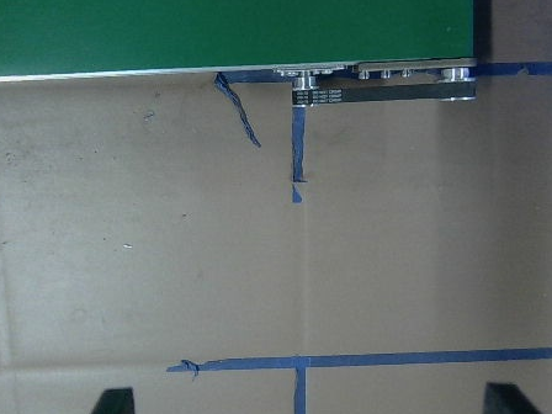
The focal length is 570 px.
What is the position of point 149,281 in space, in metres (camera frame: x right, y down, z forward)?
(-0.104, 0.061, 0.473)

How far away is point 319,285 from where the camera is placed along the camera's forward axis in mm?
479

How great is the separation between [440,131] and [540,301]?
6.68 inches

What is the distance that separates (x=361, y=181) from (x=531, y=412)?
1.122 feet

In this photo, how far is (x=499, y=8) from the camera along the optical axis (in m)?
0.44

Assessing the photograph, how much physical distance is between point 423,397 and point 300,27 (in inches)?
12.94

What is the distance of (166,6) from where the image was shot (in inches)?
14.44

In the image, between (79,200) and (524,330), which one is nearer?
(79,200)

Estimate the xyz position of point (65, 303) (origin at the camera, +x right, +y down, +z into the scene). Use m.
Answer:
(-0.174, 0.080, 0.473)

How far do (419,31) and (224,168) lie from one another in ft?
0.59

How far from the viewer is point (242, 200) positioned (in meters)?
0.46

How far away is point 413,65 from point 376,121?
8.5cm

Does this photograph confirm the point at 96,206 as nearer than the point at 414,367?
Yes

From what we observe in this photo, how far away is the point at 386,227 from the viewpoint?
472mm

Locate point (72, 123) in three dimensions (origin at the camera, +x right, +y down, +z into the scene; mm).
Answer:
(-160, -65, 446)

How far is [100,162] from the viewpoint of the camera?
17.83 inches

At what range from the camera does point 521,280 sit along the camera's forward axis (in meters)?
0.48

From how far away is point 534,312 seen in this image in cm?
49.1

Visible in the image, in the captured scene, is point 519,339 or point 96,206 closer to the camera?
point 96,206

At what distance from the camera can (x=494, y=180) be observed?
0.47 meters

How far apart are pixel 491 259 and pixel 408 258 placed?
0.07 meters
